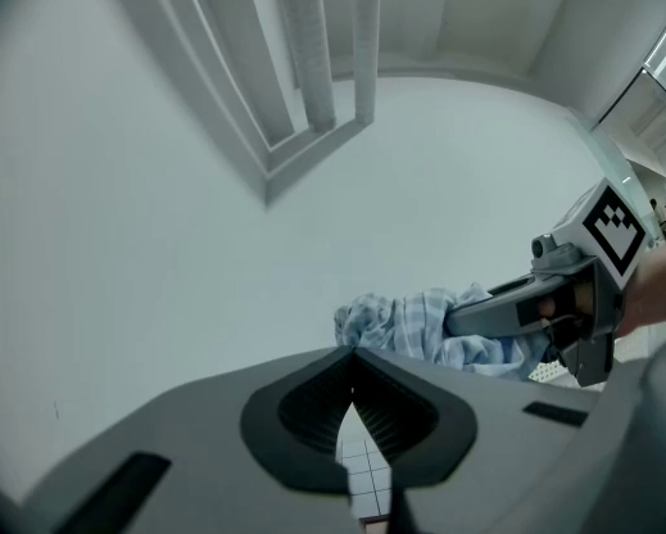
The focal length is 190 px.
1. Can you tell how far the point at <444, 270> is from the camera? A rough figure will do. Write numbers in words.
Sixty centimetres.
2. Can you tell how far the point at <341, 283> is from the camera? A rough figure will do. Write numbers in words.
Sixty-four centimetres.
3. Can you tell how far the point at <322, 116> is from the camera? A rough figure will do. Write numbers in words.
Seventy-seven centimetres.
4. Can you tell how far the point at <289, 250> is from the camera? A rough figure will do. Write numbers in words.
Seventy centimetres.
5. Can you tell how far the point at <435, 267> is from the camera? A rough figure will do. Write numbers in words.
Sixty centimetres.
